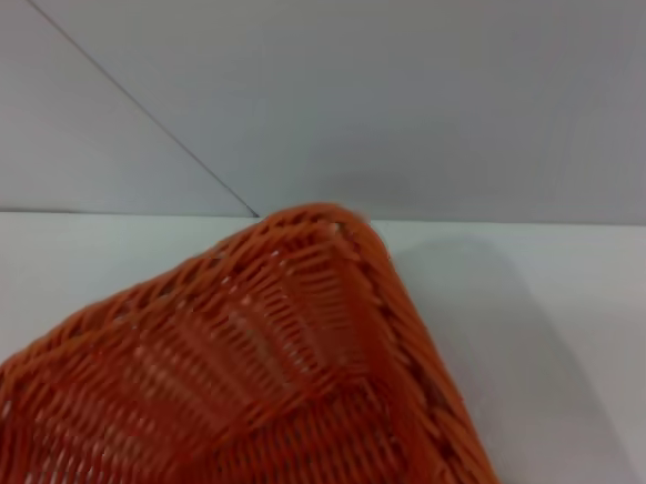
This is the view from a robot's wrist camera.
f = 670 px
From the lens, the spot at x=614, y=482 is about 23.7 cm away.
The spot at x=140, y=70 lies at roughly 30.1 cm from the camera.
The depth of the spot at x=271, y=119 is 29.9 cm.
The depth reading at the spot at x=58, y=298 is 45.9 cm.
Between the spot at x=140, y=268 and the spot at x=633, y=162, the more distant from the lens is the spot at x=140, y=268.
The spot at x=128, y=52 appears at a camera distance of 29.1 cm.
